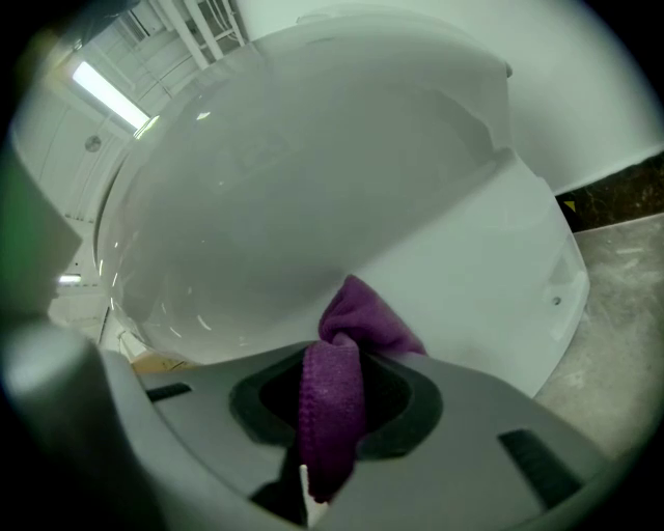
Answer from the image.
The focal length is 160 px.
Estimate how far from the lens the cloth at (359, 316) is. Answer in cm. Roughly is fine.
10

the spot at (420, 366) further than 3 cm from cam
Yes

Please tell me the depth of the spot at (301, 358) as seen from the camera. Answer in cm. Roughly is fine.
8

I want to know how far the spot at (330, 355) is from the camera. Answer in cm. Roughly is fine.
8

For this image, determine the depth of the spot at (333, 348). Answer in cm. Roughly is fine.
8

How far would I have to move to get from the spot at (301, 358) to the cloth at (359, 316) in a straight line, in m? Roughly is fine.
0.05

